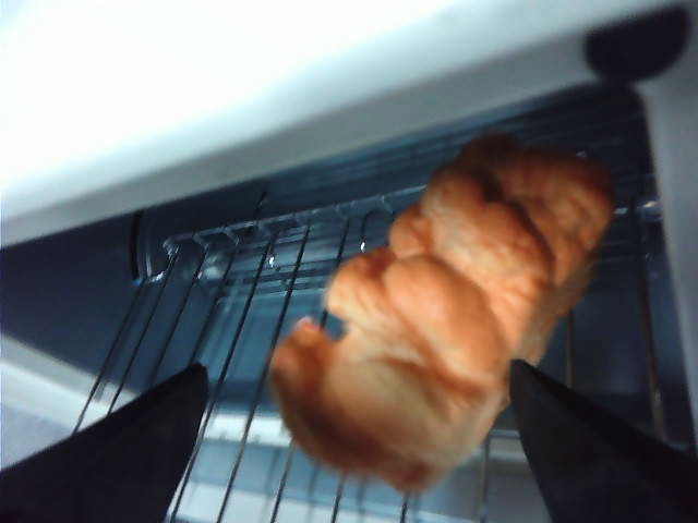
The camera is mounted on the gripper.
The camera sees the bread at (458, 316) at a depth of 11.3 centimeters.
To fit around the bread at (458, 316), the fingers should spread 4.4 centimeters.
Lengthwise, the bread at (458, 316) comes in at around 10.2 centimeters.
